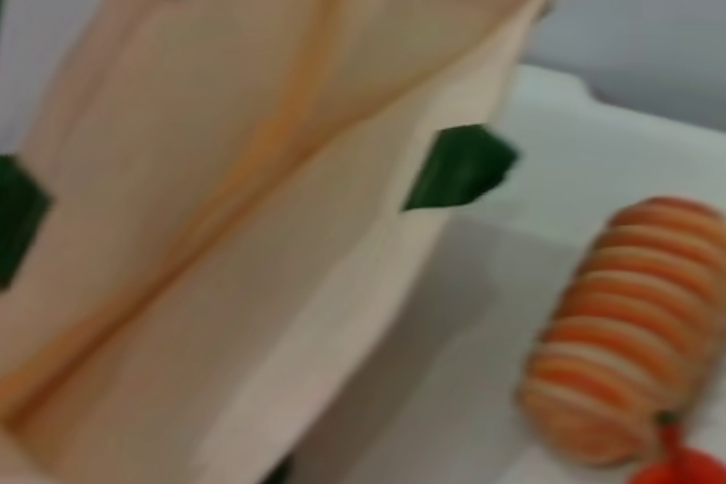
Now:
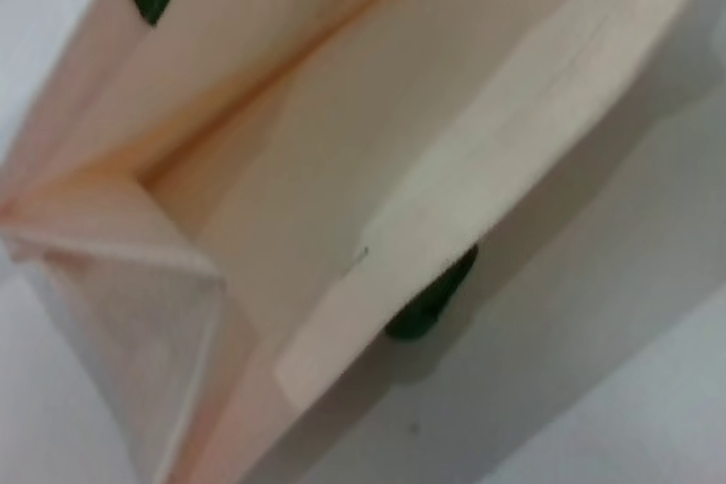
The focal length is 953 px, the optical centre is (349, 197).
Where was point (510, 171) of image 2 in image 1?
[309, 388]
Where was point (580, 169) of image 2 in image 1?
[389, 382]
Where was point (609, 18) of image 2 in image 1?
[382, 260]
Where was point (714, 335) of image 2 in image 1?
out of view
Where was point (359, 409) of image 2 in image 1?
out of view
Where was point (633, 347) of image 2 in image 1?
out of view
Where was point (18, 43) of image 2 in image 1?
out of view
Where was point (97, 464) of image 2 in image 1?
out of view
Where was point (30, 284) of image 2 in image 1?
out of view
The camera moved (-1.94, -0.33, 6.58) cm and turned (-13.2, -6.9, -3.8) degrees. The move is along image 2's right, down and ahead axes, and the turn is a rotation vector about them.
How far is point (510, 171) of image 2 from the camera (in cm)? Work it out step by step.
Match in image 1: (309, 388)
Lens distortion: small
Without the rotation = (309, 388) rotated by (13.2, 6.9, 3.8) degrees = (419, 167)
Parallax in x = 419 - 510 = -91 px
Pixels from centre = 419 - 349 = 70 px
Depth = (focal length · move right - pixels from centre · move ahead) / parallax = (953 · (-1.94) - 70 · 6.58) / (-91) = (-1848.82 - 460.6) / (-91) = -2309.42 / (-91) = 25.4 cm
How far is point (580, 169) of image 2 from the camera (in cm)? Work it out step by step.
Match in image 1: (389, 382)
Lens distortion: small
Without the rotation = (389, 382) rotated by (13.2, 6.9, 3.8) degrees = (499, 167)
Parallax in x = 499 - 580 = -81 px
Pixels from centre = 499 - 349 = 150 px
Depth = (focal length · move right - pixels from centre · move ahead) / parallax = (953 · (-1.94) - 150 · 6.58) / (-81) = (-1848.82 - 987) / (-81) = -2835.82 / (-81) = 35.0 cm
